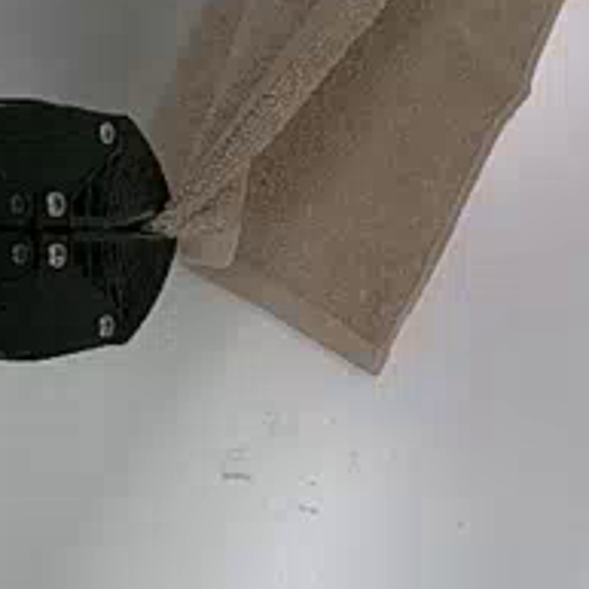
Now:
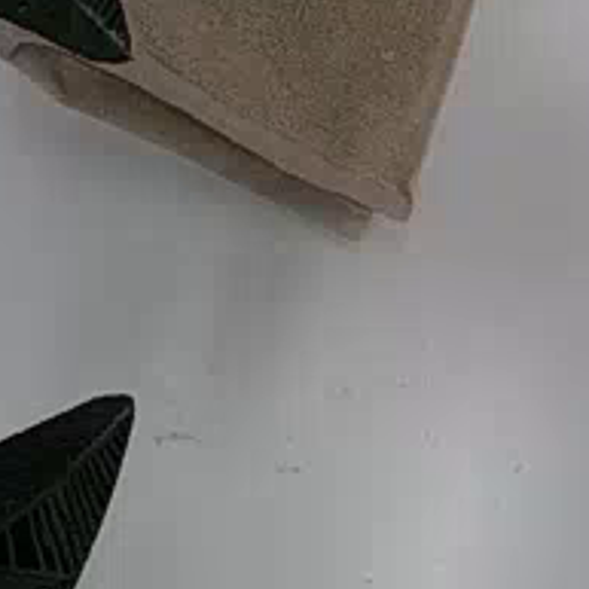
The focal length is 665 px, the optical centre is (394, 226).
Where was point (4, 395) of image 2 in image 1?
[128, 432]
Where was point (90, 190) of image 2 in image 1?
[213, 286]
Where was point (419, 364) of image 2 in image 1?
[405, 439]
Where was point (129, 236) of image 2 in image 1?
[233, 323]
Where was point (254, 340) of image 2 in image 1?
[301, 409]
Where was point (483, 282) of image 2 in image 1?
[456, 382]
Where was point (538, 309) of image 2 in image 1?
[489, 406]
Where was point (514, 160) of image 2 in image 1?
[490, 296]
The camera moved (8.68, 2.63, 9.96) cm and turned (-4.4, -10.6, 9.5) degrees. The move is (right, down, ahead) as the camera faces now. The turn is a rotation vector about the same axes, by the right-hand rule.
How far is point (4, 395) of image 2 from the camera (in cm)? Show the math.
Same point in image 1: (128, 432)
Lens distortion: small
With the camera's turn undone = (128, 432) rotated by (4.4, 10.6, -9.5) degrees = (296, 397)
Parallax in x = 296 − 4 = 292 px
Pixels from centre = 296 − 394 = -98 px
Depth = (focal length × move right − pixels from centre × move ahead) ÷ parallax = (665 × 8.68 − (-98) × 9.96) ÷ 292 = (5772.2 − (-976.08)) ÷ 292 = 6748.28 ÷ 292 = 23.1 cm
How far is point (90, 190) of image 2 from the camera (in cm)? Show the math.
Same point in image 1: (213, 286)
Lens distortion: small
With the camera's turn undone = (213, 286) rotated by (4.4, 10.6, -9.5) degrees = (348, 252)
Parallax in x = 348 − 90 = 258 px
Pixels from centre = 348 − 394 = -46 px
Depth = (focal length × move right − pixels from centre × move ahead) ÷ parallax = (665 × 8.68 − (-46) × 9.96) ÷ 258 = (5772.2 − (-458.16)) ÷ 258 = 6230.36 ÷ 258 = 24.1 cm
